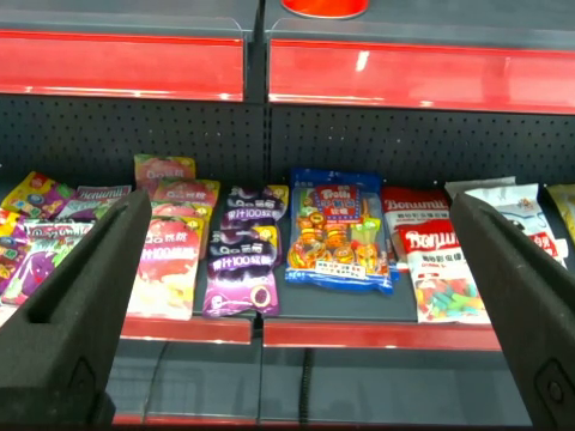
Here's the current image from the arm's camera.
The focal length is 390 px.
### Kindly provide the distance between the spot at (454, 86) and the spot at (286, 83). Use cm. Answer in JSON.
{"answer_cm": 11.7}

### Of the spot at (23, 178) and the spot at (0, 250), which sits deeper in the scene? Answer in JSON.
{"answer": "spot at (23, 178)"}

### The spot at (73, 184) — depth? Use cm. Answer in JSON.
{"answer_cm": 74.1}

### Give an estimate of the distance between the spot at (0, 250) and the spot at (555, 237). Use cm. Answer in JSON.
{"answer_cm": 91.3}

